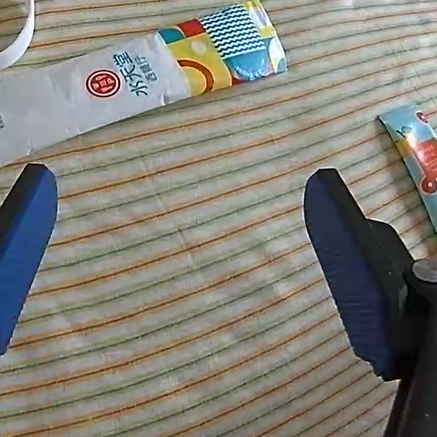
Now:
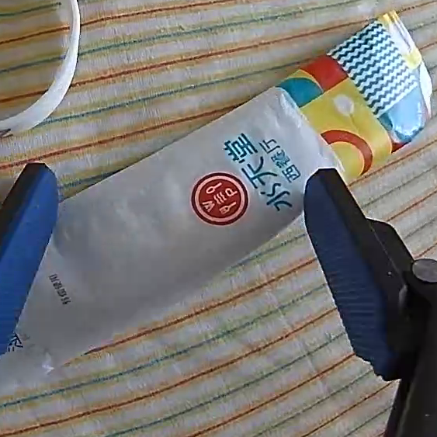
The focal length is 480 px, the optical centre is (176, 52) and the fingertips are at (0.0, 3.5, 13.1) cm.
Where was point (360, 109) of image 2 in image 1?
[210, 51]
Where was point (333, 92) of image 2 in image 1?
[192, 39]
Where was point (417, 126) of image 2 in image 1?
[259, 74]
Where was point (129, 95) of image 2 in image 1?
[61, 52]
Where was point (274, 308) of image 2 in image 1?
[153, 193]
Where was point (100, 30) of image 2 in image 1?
[47, 17]
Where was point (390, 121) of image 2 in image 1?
[233, 63]
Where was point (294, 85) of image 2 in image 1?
[165, 32]
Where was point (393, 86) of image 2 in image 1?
[242, 44]
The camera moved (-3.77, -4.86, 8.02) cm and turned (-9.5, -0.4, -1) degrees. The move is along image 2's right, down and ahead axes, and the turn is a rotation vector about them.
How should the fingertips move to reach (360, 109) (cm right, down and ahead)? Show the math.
Match in image 1: (210, 51)
Lens distortion: large, but it has little effect on this depth
With the camera's turn undone = (210, 51) rotated by (9.5, 0.4, 1) degrees = (215, -29)
Disparity in x = 215 - 360 = -145 px
Pixels from centre = 215 - 176 = 39 px
Depth = (focal length · move right - pixels from centre · move ahead) / disparity = (480 · (-3.77) - 39 · 8.02) / (-145) = (-1809.6 - 312.78) / (-145) = -2122.38 / (-145) = 14.6 cm
Right of the camera ≈ 5.9 cm
Down from the camera ≈ 1.8 cm
From the fingertips = (right, down, depth) - fingertips = (5.9, 1.8, 14.6) - (0.0, 3.5, 13.1) = (5.9, -1.7, 1.5) cm
If I closed now, would that point be between the fingertips? no
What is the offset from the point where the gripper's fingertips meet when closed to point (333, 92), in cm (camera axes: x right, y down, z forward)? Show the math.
Match in image 1: (192, 39)
Lens distortion: small
With the camera's turn undone = (192, 39) rotated by (9.5, 0.4, 1) degrees = (197, -41)
Disparity in x = 197 - 333 = -136 px
Pixels from centre = 197 - 176 = 21 px
Depth = (focal length · move right - pixels from centre · move ahead) / disparity = (480 · (-3.77) - 21 · 8.02) / (-136) = (-1809.6 - 168.42) / (-136) = -1978.02 / (-136) = 14.5 cm
Right of the camera ≈ 5.0 cm
Down from the camera ≈ 1.3 cm
From the fingertips = (right, down, depth) - fingertips = (5.0, 1.3, 14.5) - (0.0, 3.5, 13.1) = (5.0, -2.2, 1.4) cm
If I closed now, would that point be between the fingertips? no
